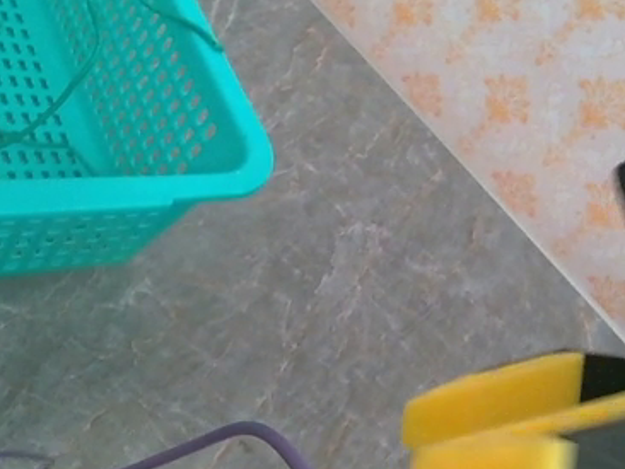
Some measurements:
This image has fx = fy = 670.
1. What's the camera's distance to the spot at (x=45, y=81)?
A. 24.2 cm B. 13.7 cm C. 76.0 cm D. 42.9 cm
D. 42.9 cm
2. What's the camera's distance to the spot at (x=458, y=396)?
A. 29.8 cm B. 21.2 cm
B. 21.2 cm
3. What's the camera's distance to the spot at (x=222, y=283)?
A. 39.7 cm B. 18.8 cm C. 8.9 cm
A. 39.7 cm
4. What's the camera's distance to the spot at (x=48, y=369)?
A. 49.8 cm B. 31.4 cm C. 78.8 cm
B. 31.4 cm
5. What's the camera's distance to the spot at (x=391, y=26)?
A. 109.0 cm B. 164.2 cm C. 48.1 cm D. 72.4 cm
D. 72.4 cm
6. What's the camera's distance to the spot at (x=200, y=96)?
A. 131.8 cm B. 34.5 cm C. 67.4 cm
B. 34.5 cm
